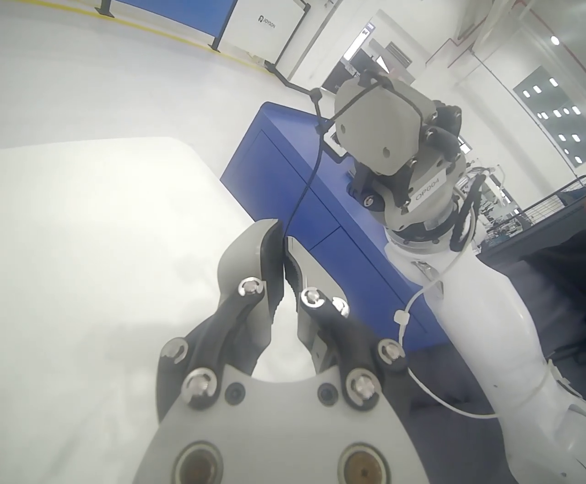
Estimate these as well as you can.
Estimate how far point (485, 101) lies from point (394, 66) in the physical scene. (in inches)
87.8 in.
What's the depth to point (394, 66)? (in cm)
491.6 cm.
